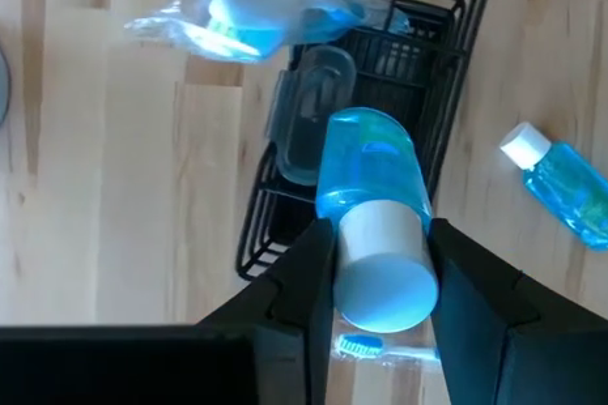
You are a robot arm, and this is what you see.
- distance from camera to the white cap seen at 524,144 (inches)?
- 9.9in
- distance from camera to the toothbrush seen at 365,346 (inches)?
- 10.6in
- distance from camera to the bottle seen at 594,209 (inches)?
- 9.9in
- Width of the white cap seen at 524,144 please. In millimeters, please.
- 24mm
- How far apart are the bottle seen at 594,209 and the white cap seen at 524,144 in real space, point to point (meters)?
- 0.057m
